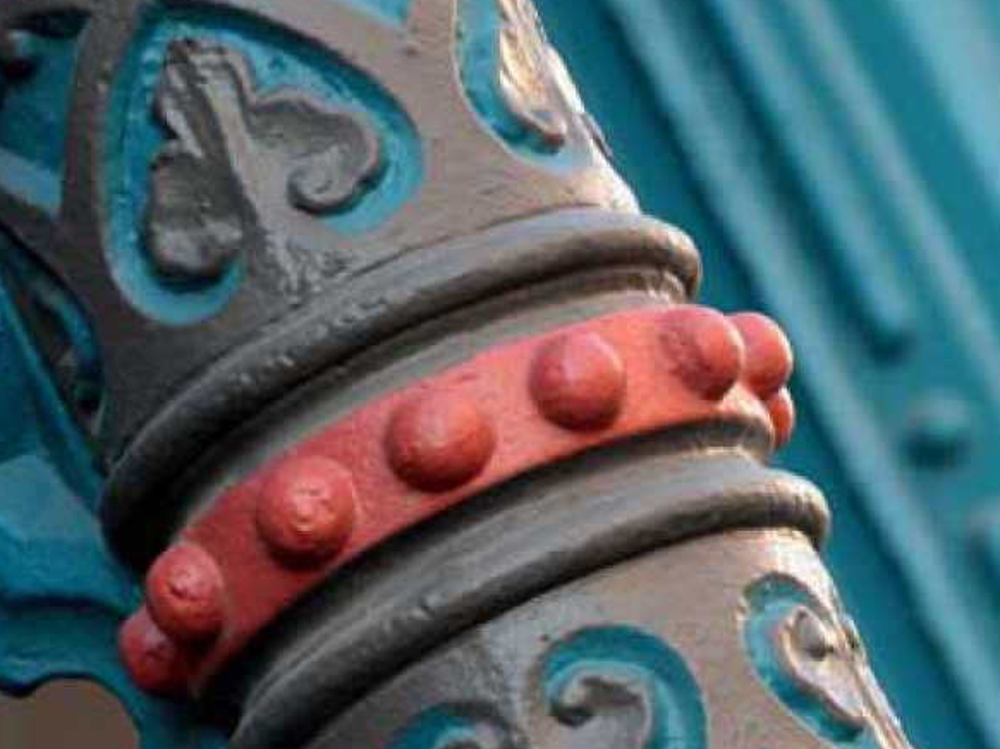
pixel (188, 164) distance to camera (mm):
1155
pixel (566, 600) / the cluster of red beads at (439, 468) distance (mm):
39
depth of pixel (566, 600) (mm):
1116
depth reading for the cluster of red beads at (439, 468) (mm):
1102
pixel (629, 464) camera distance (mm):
1128
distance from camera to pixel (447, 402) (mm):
1107
